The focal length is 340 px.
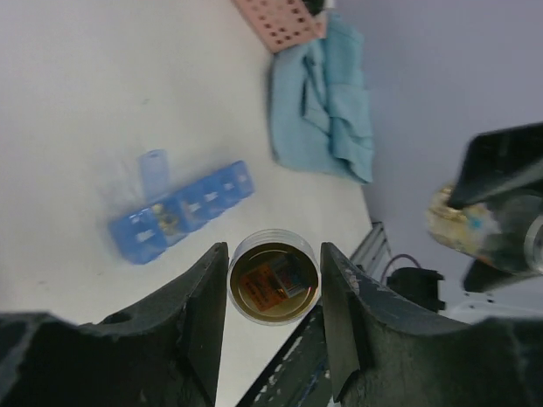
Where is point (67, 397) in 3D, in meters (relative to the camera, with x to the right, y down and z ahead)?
(-0.022, 0.021, 0.036)

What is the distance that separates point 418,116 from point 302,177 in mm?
350

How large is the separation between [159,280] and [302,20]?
39.5 centimetres

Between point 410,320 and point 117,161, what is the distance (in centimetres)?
27.0

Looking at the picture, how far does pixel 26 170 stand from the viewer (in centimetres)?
22.5

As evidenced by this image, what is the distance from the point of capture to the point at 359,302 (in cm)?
8.0

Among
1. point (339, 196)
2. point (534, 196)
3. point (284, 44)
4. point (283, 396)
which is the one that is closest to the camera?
point (534, 196)

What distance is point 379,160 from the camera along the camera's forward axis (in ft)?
2.562

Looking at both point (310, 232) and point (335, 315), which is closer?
point (335, 315)

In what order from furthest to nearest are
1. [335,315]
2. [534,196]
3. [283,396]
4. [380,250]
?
[380,250] > [283,396] > [534,196] > [335,315]

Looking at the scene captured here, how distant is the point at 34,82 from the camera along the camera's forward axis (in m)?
0.239

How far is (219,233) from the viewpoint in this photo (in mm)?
363

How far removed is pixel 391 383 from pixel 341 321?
28mm

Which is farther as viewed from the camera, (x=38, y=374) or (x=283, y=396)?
(x=283, y=396)

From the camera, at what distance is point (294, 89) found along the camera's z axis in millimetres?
514

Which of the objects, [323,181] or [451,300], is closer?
[451,300]

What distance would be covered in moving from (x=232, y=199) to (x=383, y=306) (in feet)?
0.937

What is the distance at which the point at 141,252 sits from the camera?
0.850ft

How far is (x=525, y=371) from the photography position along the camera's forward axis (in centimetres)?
3.0

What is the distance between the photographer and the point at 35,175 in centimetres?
22.9

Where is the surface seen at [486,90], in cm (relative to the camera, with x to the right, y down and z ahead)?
(41.8, -22.0, 64.6)

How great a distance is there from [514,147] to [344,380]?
0.708ft

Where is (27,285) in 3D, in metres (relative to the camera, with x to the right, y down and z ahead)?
(-0.152, 0.051, 0.214)
